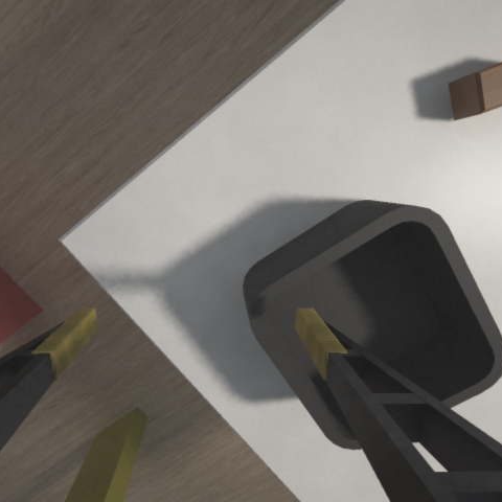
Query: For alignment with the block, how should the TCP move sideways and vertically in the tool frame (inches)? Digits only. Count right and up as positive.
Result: (4.9, 3.6)
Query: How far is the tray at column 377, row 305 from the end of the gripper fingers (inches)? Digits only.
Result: 4.3
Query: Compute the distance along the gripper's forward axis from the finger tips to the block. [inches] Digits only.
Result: 1.2
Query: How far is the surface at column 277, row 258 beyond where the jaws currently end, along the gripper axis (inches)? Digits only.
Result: 1.4
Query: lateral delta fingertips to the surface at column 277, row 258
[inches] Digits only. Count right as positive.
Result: 1.5
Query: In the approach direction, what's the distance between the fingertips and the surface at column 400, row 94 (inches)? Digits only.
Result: 1.9
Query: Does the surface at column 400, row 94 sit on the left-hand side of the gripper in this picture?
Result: No.
